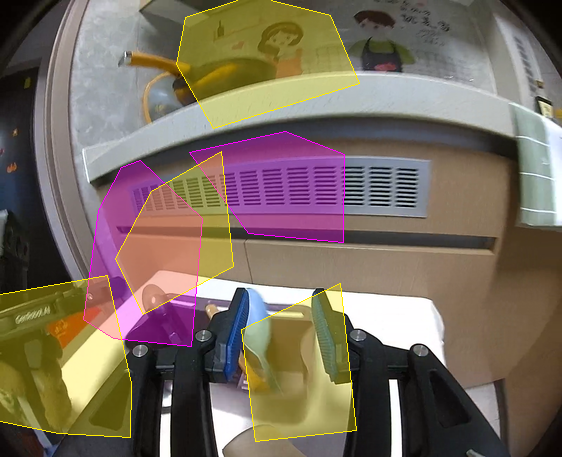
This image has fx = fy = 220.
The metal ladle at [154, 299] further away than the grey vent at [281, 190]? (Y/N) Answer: N
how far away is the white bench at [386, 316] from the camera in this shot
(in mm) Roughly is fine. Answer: 284mm
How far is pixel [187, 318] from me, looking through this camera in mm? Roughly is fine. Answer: 218mm
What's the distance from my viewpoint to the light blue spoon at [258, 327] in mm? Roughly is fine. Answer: 185mm
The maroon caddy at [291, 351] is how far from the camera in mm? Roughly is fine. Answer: 195mm
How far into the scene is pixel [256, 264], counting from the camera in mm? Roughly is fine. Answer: 384mm
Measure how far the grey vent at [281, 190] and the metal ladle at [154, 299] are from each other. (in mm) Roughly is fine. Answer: 222mm
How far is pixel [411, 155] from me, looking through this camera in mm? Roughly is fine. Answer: 224mm
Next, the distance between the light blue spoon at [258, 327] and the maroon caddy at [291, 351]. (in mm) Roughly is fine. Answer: 46mm
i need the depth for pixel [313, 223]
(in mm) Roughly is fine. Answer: 313mm
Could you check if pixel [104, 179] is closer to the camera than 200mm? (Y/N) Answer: N
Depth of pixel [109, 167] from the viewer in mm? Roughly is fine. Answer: 379mm
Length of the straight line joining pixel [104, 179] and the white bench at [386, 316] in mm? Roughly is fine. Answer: 740mm
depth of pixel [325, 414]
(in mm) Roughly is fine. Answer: 171mm
